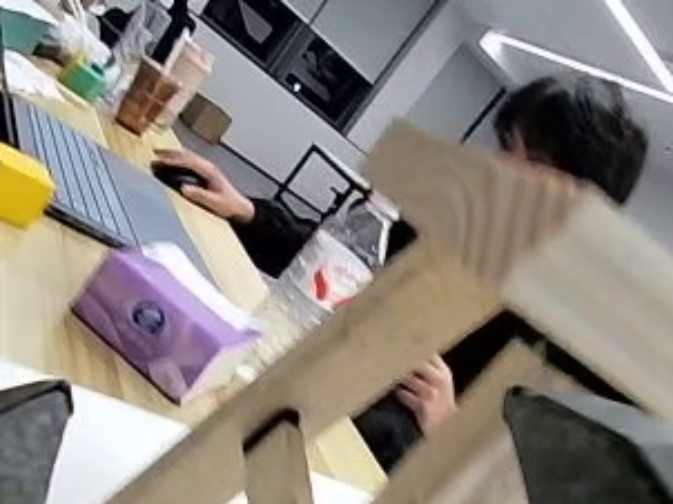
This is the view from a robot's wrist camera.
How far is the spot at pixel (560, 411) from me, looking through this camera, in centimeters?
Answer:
roughly 8.4 cm
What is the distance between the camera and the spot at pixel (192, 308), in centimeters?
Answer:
roughly 50.1 cm
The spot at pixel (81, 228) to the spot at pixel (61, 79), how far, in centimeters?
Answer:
roughly 55.1 cm
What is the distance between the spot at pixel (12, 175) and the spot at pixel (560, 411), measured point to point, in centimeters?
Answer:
roughly 54.3 cm
